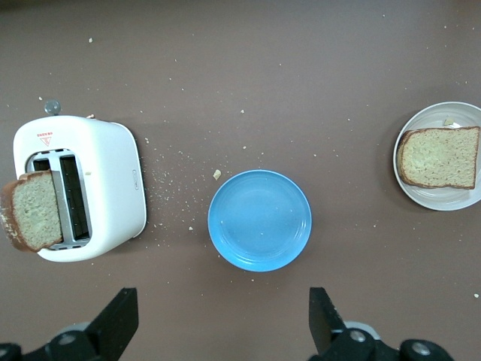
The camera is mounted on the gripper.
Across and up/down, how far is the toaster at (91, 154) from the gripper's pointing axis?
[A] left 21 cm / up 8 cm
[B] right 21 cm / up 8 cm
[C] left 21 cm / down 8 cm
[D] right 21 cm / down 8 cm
A
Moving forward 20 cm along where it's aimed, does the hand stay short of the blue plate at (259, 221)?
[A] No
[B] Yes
B
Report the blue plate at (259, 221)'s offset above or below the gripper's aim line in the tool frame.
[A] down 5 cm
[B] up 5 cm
A
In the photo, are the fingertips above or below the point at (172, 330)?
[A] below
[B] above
B
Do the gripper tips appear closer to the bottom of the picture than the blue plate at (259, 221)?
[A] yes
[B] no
A
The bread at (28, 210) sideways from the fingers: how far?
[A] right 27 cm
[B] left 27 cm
B
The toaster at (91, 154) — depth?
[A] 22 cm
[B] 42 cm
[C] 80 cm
B
